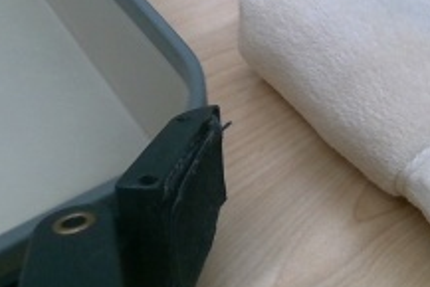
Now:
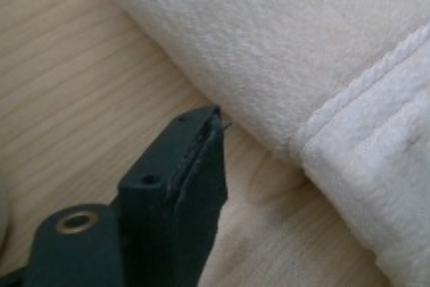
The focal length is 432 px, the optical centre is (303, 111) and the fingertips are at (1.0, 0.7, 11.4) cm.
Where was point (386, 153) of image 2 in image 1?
out of view
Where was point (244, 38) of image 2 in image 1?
[370, 107]
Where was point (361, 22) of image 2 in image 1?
out of view
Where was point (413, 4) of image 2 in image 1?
out of view
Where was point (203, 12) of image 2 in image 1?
[341, 90]
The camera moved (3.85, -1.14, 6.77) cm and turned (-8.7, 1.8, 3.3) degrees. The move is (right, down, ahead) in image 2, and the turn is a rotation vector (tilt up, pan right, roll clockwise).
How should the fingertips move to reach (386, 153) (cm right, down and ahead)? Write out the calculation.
In image 1: out of view, so can't triangulate
Estimated depth ≈ 11.2 cm
Right of the camera = (x - centre x) * depth / focal length = (386 - 303) * 11.2 / 432 = 2.2 cm
Down from the camera = (y - centre y) * depth / focal length = (153 - 111) * 11.2 / 432 = 1.1 cm
Offset = (right, down, depth) - fingertips = (2.2, 1.1, 11.2) - (1.0, 0.7, 11.4) = (1.2, 0.4, -0.2) cm
Between the fingers? yes
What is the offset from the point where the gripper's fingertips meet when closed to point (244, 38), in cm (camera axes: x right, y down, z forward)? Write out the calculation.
In image 1: (370, 107)
Lens distortion: small
Corrected for the turn = (370, 107) rotated by (8.7, -1.8, -3.3) degrees = (355, 37)
Disparity in x = 355 - 244 = 111 px
Pixels from centre = 355 - 303 = 52 px
Depth = (focal length * move right - pixels from centre * move ahead) / disparity = (432 * 3.85 - 52 * 6.77) / 111 = (1663.2 - 352.04) / 111 = 1311.16 / 111 = 11.8 cm
Right of the camera = (x - centre x) * depth / focal length = (244 - 303) * 11.8 / 432 = -1.6 cm
Down from the camera = (y - centre y) * depth / focal length = (38 - 111) * 11.8 / 432 = -2.0 cm
Offset = (right, down, depth) - fingertips = (-1.6, -2.0, 11.8) - (1.0, 0.7, 11.4) = (-2.6, -2.7, 0.4) cm
Between the fingers? no
